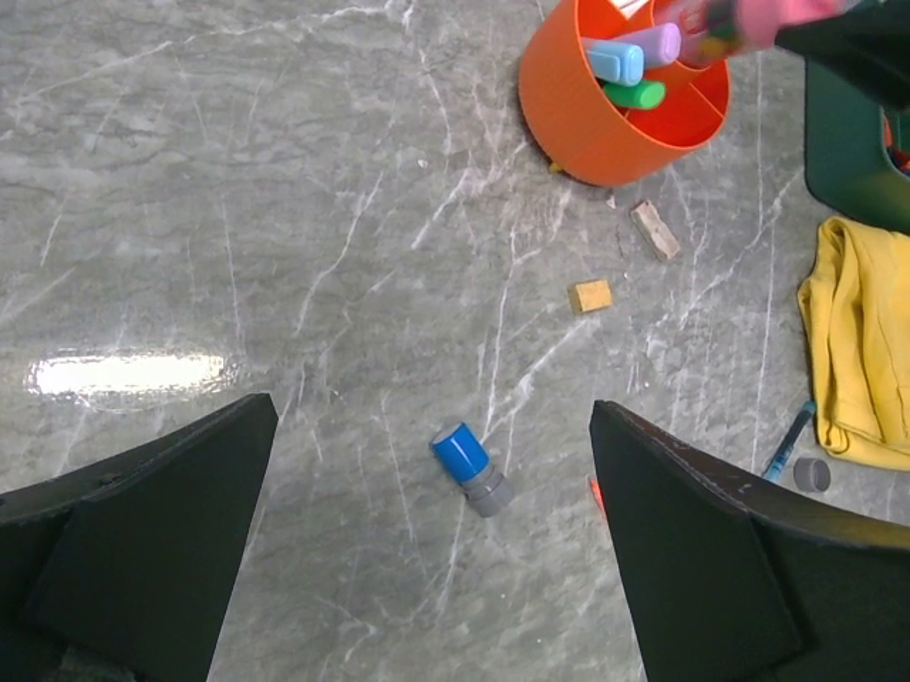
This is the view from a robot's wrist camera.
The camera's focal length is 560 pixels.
> Does the end effector need a leftward or rightward shift to align with the orange organiser at column 607, row 145?
right
> Does the end effector need a leftward or rightward shift to align with the yellow eraser at column 592, row 294?
right
> how much do we shift the wrist sideways to center the fingers on the blue cap at column 459, row 451
Report lengths in inches. Positive means right.
+0.4
> What distance separates the blue cap at column 459, row 451 from the camera? Report lengths in inches.
14.1
> Along the direction of approach, how far does the yellow eraser at column 592, row 294 lie ahead of the tips? Report lengths in inches.
9.1
